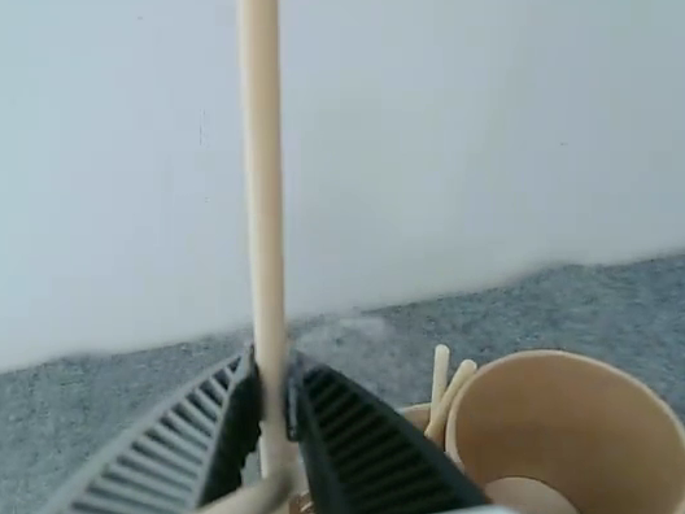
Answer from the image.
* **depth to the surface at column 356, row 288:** 47 cm
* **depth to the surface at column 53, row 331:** 43 cm
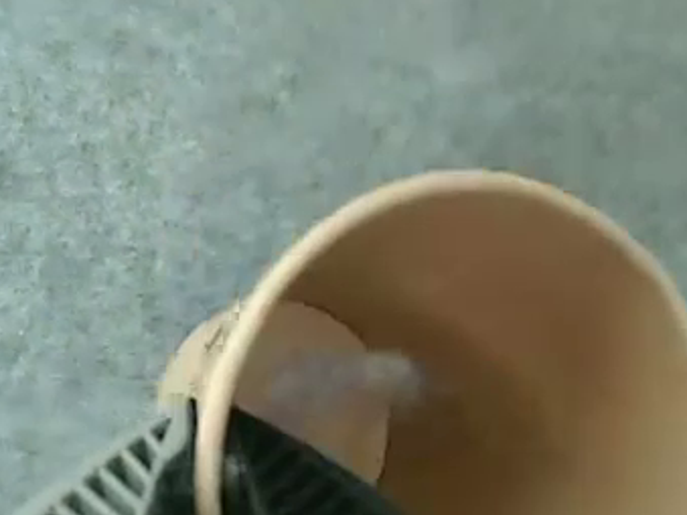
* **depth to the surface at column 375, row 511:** 10 cm
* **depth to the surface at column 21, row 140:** 24 cm
